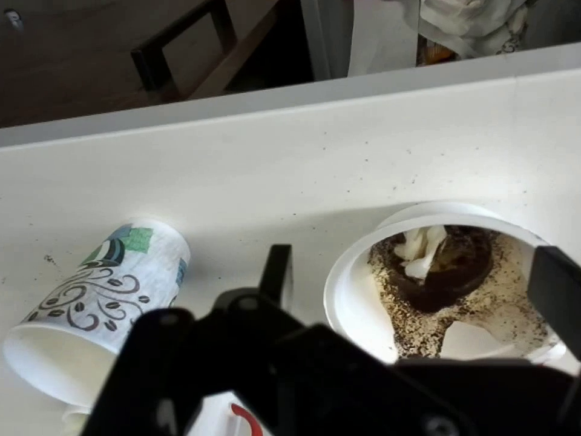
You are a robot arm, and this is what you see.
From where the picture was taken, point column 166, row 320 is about 4.2 in away.
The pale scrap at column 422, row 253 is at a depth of 11.3 in.
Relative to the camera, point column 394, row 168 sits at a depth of 11.1 in.
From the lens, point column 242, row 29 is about 19.9 in away.
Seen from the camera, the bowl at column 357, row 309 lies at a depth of 13.6 in.
